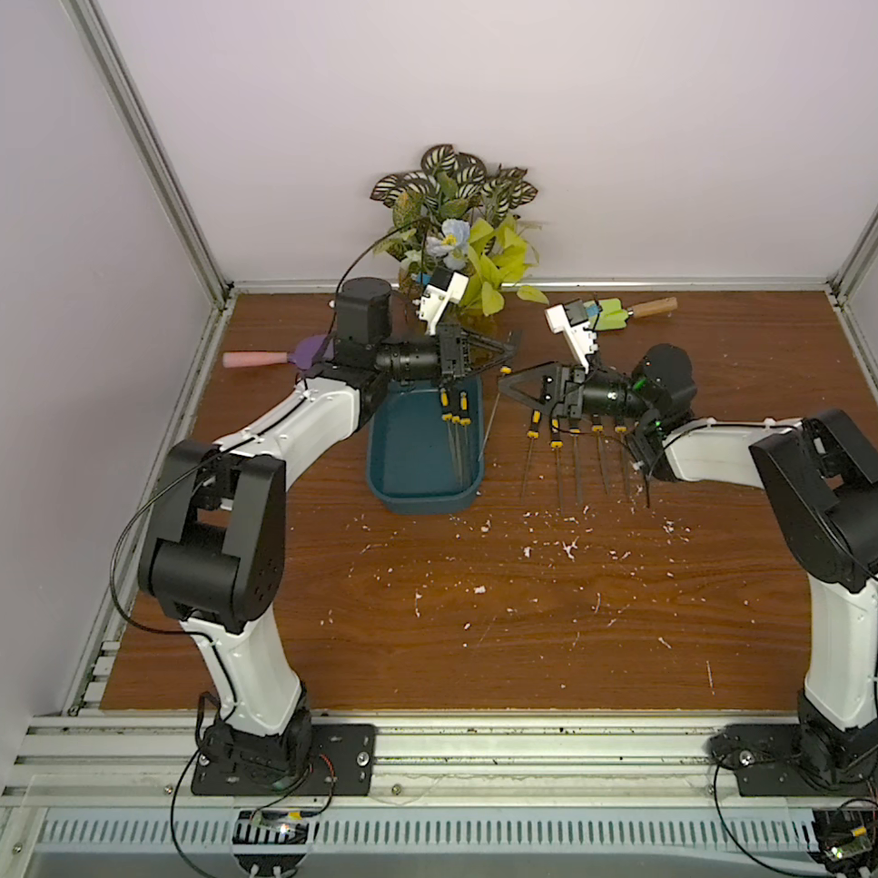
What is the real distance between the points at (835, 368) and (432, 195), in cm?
74.8
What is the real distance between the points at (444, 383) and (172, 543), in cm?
37.5
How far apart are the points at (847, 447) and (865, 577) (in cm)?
11.1
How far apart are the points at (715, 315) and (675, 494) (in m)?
0.387
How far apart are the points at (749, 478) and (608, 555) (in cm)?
32.7
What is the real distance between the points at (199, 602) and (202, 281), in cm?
85.6
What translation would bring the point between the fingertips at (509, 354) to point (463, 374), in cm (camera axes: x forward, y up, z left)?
-4.5, -2.4, 5.7
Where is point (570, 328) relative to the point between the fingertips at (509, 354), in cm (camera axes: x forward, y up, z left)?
-3.4, 3.3, -7.4
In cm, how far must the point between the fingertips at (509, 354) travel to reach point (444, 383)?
9.3
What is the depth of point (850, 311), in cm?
126.7
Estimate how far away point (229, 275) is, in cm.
128.2
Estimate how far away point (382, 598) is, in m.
0.878
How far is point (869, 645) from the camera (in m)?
0.592
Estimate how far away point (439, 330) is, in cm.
78.0
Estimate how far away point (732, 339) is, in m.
1.166
